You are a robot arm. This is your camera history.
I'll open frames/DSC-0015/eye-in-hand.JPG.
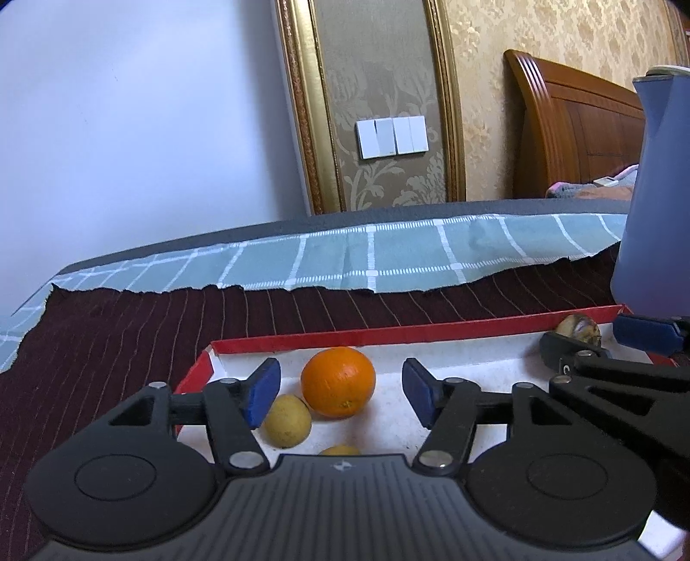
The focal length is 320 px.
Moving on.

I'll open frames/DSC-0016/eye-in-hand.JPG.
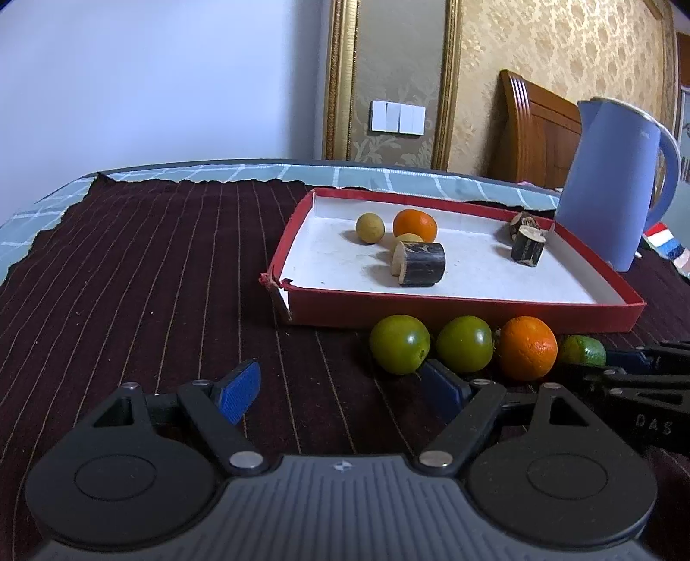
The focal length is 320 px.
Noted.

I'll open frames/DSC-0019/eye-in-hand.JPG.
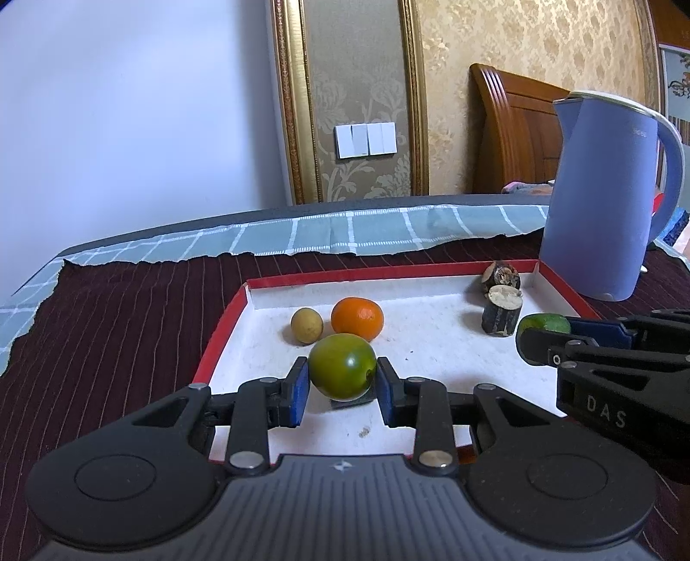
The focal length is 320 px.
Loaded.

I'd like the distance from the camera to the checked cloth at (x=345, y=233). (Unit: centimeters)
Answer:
About 48.7 cm
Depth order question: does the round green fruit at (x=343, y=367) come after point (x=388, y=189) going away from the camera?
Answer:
Nope
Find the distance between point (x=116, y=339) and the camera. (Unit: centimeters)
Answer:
About 29.4 cm
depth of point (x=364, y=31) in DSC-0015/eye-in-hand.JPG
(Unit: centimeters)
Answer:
About 56.4 cm
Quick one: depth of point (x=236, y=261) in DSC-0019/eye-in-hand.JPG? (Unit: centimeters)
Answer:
About 42.2 cm
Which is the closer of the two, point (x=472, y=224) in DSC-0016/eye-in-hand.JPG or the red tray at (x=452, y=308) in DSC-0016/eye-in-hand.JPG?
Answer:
The red tray at (x=452, y=308) in DSC-0016/eye-in-hand.JPG
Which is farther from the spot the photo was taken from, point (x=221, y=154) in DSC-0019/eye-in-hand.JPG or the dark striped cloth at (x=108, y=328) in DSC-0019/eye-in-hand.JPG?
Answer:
Point (x=221, y=154) in DSC-0019/eye-in-hand.JPG
